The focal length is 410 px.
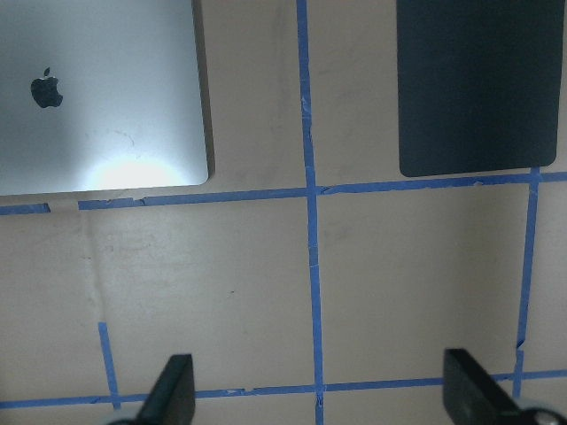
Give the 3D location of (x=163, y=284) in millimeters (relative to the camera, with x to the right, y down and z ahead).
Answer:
(-138, 81, 465)

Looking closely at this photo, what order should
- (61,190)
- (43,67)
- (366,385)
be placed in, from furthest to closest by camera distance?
1. (366,385)
2. (61,190)
3. (43,67)

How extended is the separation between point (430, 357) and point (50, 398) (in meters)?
0.46

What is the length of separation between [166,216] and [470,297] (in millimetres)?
352

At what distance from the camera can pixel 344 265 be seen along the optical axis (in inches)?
18.11

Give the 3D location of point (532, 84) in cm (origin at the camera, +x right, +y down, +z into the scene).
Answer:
(24.8, -12.9, 41.2)

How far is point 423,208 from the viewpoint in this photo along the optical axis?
0.45m

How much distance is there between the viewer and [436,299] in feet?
1.54

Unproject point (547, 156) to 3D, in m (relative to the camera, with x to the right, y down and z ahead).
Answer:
(0.274, -0.059, 0.430)

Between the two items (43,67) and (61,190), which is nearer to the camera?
(43,67)

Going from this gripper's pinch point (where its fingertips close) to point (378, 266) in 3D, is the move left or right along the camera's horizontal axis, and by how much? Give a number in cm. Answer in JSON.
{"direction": "right", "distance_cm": 9.3}

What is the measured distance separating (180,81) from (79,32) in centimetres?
10.6

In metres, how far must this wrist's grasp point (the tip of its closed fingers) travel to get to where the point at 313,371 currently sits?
0.36

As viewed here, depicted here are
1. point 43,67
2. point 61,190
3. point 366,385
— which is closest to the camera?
point 43,67

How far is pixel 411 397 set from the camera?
501mm

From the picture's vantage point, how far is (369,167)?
434 millimetres

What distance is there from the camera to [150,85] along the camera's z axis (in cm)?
40.9

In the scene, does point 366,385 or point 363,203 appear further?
point 366,385

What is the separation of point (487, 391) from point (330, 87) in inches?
13.71

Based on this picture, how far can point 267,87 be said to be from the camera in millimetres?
415

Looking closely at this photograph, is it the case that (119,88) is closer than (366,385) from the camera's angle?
Yes

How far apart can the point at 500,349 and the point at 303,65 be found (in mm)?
396

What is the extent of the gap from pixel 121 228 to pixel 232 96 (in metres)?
0.19

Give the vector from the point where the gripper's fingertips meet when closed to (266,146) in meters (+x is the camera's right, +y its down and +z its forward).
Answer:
(-0.032, -0.126, 0.269)

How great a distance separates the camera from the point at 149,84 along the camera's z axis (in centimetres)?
40.9

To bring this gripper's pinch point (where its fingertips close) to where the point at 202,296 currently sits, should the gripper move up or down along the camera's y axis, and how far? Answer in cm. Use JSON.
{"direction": "down", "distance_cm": 3.8}

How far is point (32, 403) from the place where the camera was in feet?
1.64
